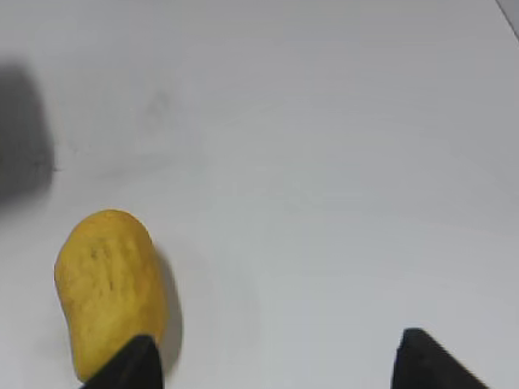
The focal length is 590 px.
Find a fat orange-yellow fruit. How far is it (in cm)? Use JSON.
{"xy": [110, 287], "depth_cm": 33.7}
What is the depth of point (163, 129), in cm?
48.4
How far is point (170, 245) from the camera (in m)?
0.414
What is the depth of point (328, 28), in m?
0.559
